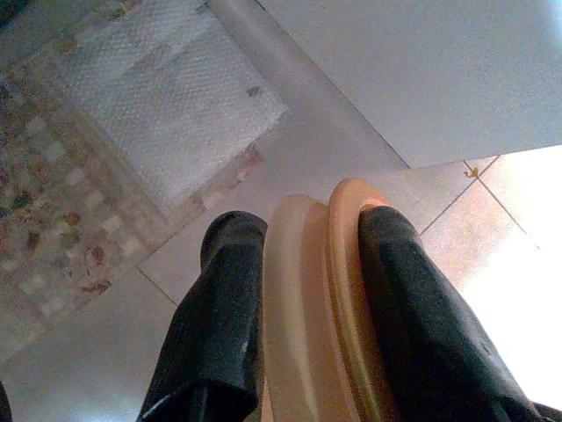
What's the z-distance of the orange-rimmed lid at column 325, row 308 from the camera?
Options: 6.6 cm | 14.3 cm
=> 6.6 cm
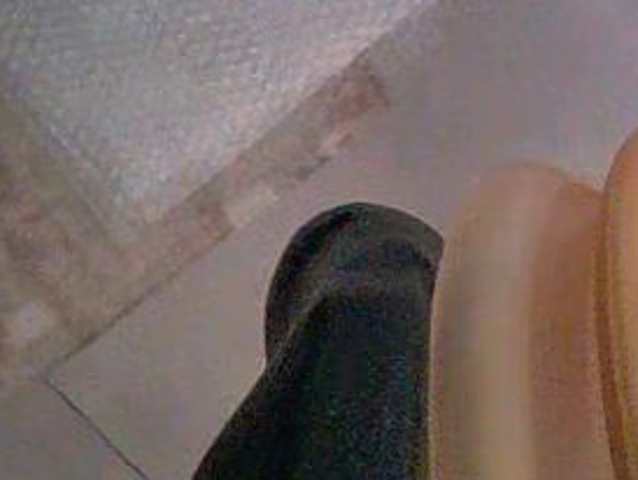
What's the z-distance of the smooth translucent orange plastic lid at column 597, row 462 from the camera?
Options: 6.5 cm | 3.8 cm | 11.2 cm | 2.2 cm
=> 6.5 cm
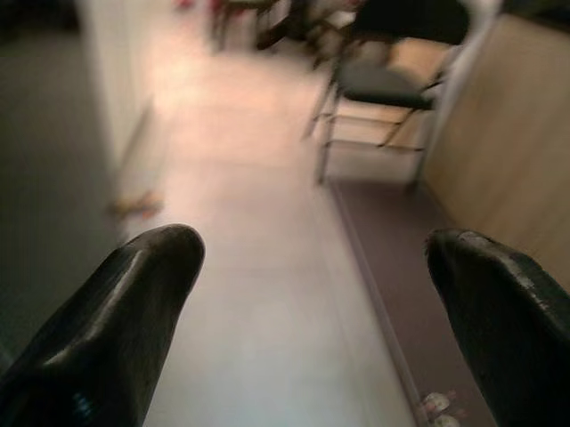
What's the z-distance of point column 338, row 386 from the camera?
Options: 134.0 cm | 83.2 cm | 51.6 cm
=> 83.2 cm
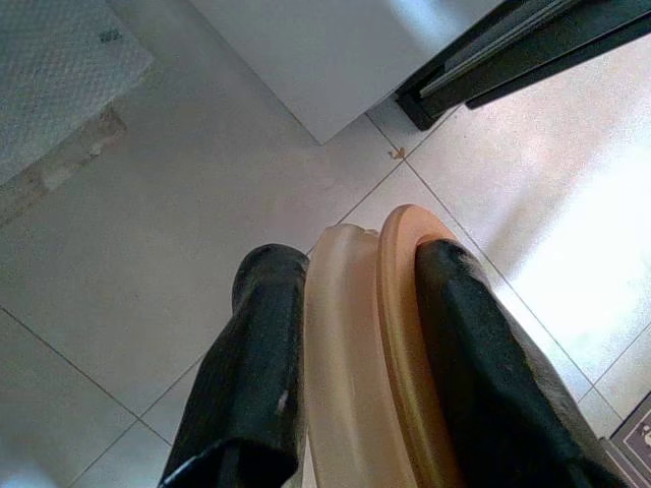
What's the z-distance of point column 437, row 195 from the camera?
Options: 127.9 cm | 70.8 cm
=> 70.8 cm
